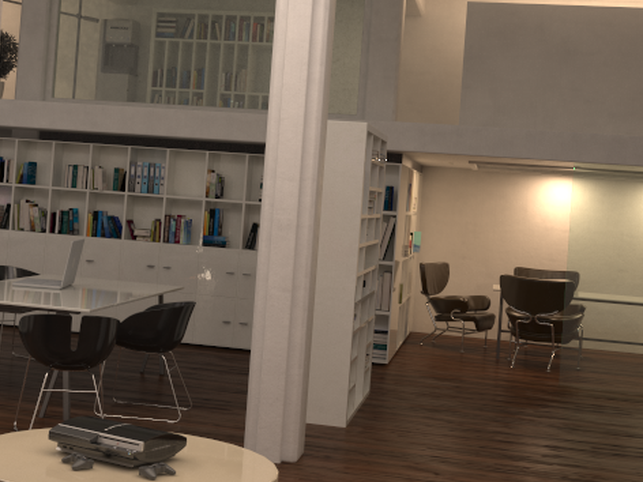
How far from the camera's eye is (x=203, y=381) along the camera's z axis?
12652 millimetres

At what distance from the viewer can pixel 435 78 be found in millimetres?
19229

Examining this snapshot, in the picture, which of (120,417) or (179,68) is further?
(179,68)

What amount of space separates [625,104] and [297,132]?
766 centimetres

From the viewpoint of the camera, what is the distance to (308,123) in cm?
912

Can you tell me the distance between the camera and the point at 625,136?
14.1 m

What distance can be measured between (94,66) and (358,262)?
6372mm

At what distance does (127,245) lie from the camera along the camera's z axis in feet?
50.6

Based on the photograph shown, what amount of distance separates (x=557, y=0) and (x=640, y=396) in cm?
721

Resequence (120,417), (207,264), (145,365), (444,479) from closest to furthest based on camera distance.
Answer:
(444,479) < (120,417) < (145,365) < (207,264)

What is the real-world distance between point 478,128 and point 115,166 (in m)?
4.80

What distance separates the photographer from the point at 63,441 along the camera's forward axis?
6.24 meters

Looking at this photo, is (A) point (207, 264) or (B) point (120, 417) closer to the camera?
(B) point (120, 417)

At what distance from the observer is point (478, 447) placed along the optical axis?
1046 cm

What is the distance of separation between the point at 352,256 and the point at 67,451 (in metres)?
4.84

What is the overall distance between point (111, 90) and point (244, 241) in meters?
2.85

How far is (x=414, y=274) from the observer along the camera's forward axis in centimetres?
1896

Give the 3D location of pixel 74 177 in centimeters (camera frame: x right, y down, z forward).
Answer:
(-324, -83, 1561)

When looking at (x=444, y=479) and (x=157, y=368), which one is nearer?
(x=444, y=479)

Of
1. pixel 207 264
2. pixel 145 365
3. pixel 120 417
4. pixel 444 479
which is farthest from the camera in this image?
pixel 207 264

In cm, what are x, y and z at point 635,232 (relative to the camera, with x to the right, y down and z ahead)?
(366, -12, 1453)

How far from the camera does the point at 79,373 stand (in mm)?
12480

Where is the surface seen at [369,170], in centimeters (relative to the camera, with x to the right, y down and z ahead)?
(45, -66, 1136)
